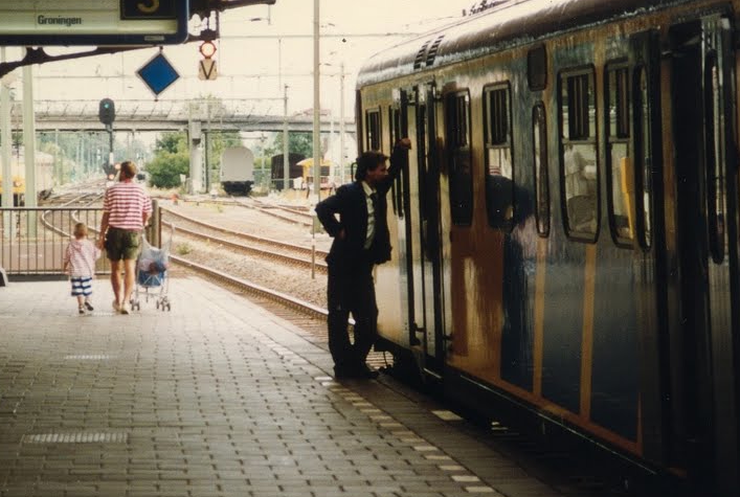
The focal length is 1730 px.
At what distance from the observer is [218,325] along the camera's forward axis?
18.2 meters

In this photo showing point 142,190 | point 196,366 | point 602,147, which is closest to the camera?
point 602,147

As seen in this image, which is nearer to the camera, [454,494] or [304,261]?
[454,494]

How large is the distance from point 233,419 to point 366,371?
97.2 inches

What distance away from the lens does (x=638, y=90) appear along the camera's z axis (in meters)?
7.32

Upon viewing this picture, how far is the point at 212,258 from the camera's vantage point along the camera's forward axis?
33.5m

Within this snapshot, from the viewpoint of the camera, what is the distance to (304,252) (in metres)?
32.4

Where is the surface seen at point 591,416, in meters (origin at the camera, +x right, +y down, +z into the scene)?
(1.04, 0.79, 8.10)

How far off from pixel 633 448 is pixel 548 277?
1.49 metres

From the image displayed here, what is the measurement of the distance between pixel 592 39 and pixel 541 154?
989 mm

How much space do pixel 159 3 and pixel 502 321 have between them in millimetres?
3705

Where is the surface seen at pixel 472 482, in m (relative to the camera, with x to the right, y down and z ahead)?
(0.51, 1.16, 8.55)

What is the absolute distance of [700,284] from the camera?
265 inches

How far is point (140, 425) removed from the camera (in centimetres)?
1065

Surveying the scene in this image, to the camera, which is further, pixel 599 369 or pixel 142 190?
pixel 142 190

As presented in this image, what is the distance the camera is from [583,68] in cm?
813

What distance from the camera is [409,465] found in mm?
9081

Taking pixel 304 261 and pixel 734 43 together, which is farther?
pixel 304 261

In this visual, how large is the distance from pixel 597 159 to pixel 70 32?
16.7 feet

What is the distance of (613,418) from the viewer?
7.77 metres

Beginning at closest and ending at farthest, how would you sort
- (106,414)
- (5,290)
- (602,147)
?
(602,147)
(106,414)
(5,290)

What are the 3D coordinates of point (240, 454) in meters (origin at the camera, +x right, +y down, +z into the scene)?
(-0.71, 1.13, 9.48)

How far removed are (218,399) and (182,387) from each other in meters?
0.74
